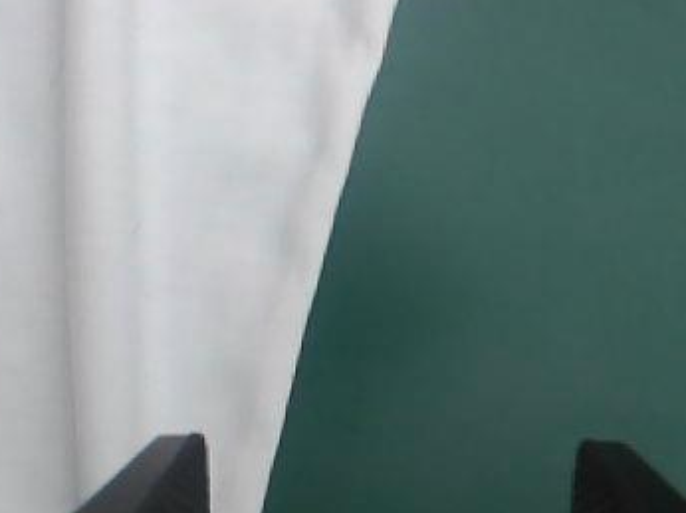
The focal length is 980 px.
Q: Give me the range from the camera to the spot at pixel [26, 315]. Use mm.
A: 250 mm, roughly.
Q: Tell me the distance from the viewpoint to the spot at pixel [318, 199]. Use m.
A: 0.254 m, roughly.
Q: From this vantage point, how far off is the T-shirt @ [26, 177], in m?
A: I'd say 0.248 m.
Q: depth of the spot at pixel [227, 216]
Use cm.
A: It's about 24.8 cm away.
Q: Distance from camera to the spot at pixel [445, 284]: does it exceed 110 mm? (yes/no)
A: yes
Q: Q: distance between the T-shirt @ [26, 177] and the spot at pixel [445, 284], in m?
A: ~0.110 m
